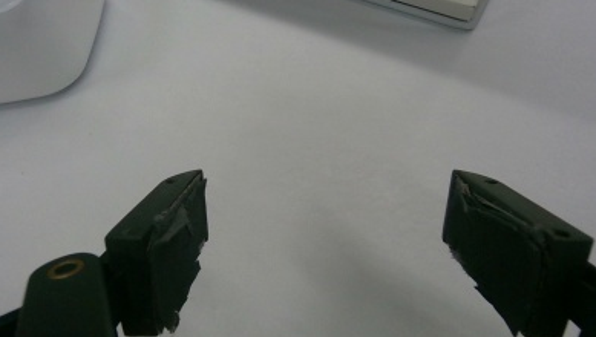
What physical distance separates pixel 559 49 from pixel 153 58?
0.247 metres

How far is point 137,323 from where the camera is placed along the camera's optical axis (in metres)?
0.067

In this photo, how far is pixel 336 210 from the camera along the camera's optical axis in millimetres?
153

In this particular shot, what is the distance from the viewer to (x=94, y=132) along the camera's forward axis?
18.1cm

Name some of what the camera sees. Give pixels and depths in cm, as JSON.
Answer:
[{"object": "box", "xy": [25, 40], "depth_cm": 16.6}]

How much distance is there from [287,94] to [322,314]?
0.117m

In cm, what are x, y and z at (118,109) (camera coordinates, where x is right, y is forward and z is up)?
(-10.2, 18.9, 3.4)

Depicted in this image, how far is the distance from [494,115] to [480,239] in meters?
0.121

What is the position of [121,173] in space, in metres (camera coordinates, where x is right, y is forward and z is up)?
(-0.089, 0.167, -0.003)

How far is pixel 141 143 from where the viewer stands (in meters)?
0.176

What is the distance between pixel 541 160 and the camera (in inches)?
6.34

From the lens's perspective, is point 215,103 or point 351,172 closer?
point 351,172

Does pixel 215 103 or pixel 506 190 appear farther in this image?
pixel 215 103

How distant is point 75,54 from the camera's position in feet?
0.640

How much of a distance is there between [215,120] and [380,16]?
0.426 ft

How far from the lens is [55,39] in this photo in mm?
179

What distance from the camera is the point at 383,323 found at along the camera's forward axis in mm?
128

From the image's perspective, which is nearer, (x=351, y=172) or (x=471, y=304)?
(x=471, y=304)
